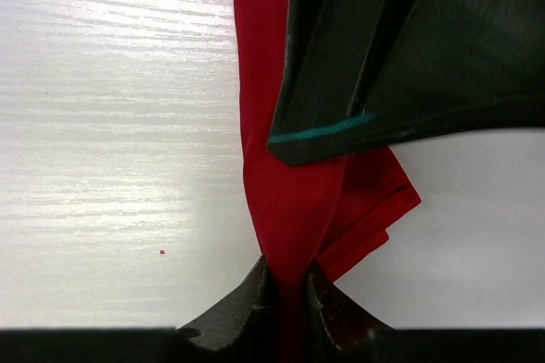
Which direction, left or right, aligns the end effector with the cloth at pixel (326, 211)?
Options: left | right
right
